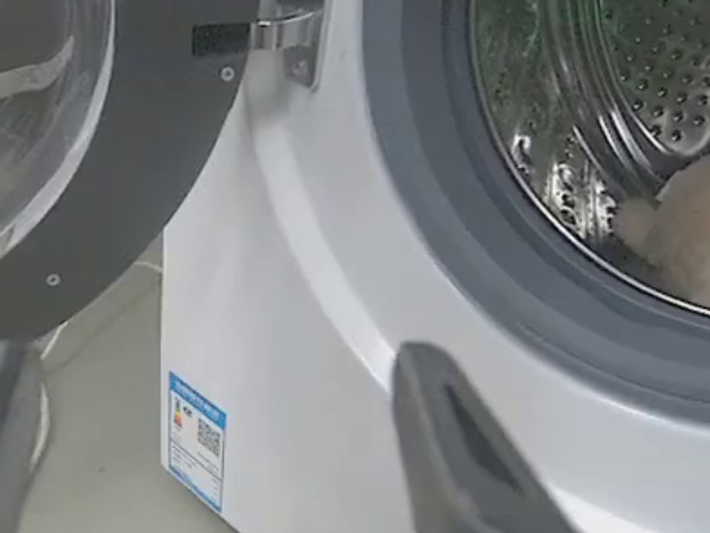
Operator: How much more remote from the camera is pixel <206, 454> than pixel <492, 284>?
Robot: 20.1 centimetres.
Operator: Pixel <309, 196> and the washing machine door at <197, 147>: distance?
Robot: 8.6 centimetres.
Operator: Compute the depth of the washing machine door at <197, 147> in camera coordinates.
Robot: 49.9 centimetres.
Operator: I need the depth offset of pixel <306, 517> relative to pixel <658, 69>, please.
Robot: -15.5 centimetres.
